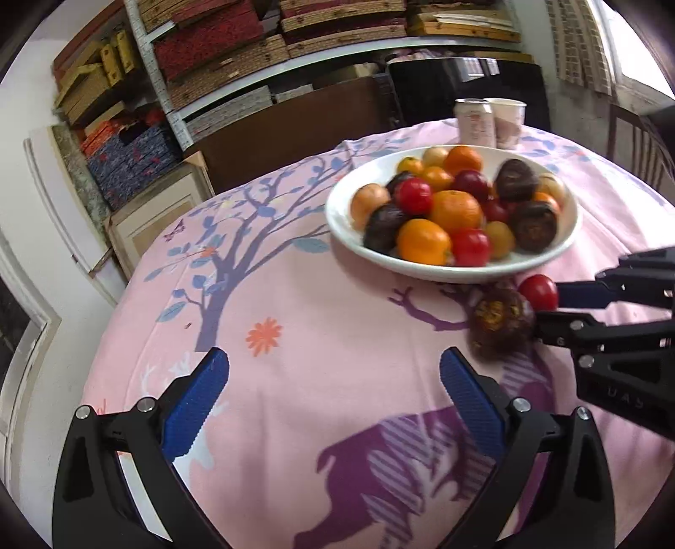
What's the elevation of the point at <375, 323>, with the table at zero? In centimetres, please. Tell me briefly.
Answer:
Its height is 0.0 centimeters.
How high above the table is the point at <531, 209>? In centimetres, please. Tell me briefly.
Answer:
Its height is 4.5 centimeters.
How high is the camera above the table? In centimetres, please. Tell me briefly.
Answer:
It's 14.5 centimeters up.
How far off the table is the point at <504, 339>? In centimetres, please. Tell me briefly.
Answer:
It's 2.1 centimeters up.
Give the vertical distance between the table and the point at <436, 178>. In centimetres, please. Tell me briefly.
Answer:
Its height is 3.4 centimeters.
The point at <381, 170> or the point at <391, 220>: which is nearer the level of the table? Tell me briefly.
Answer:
The point at <381, 170> is lower.
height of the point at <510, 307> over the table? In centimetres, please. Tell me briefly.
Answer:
It's 3.0 centimeters up.
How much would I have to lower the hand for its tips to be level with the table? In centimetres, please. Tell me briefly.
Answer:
The tips are 3.4 centimeters up.
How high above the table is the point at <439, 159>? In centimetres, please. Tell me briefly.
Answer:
Its height is 2.9 centimeters.
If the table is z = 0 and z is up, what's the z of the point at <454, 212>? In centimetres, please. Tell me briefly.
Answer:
Its height is 3.8 centimeters.
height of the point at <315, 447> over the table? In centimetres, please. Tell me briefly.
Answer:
It's 0.0 centimeters up.
